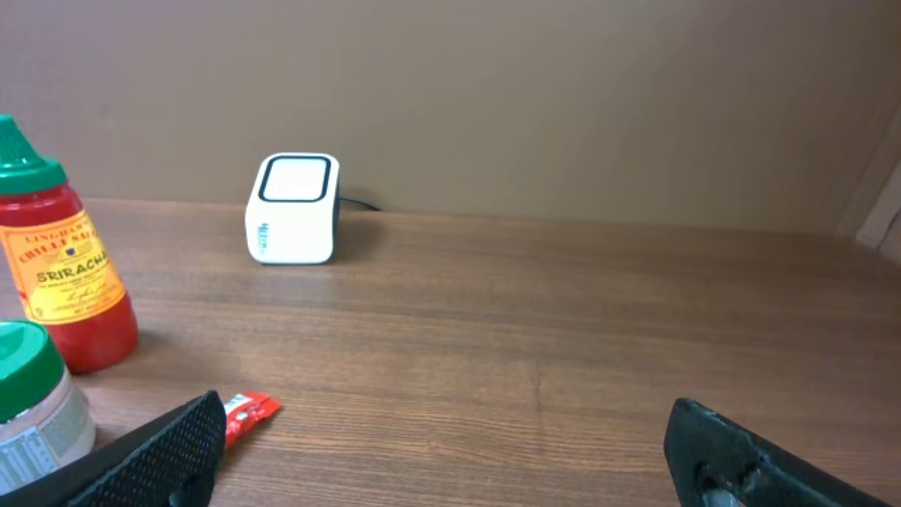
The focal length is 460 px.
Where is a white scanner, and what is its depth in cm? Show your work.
Position in the image: (292, 204)
Opposite edges: (247, 208), (338, 208)
Span in the image = 338 - 247 = 91 px
True span ≈ 9.5 cm
Depth = focal length · true span / span in the image = 460 · 9.5 / 91 = 48.0 cm
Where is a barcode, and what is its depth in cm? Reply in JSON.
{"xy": [26, 459], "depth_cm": 23.7}
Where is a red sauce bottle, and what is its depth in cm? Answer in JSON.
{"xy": [73, 295], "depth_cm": 31.0}
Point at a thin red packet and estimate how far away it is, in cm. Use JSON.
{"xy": [251, 407], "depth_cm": 30.5}
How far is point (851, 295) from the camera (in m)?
0.49
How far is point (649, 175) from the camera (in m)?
0.60
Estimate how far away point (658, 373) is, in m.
0.37
